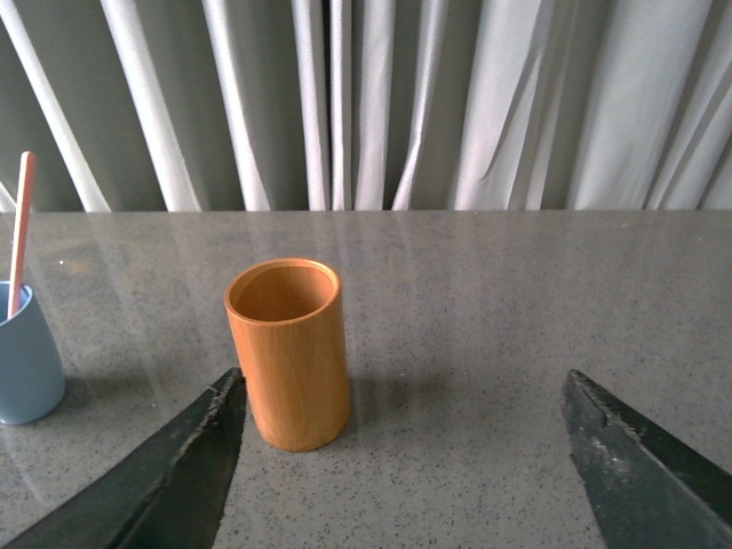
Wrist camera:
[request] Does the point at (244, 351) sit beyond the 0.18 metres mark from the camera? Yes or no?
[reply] Yes.
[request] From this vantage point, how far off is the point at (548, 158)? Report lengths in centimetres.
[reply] About 64.9 centimetres.
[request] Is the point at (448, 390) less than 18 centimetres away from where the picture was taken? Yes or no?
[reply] No.
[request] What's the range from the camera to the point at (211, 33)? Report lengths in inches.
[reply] About 22.6 inches.
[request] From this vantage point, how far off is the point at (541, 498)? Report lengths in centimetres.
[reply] About 31.9 centimetres.
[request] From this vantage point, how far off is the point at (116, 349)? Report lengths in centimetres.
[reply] About 45.8 centimetres.
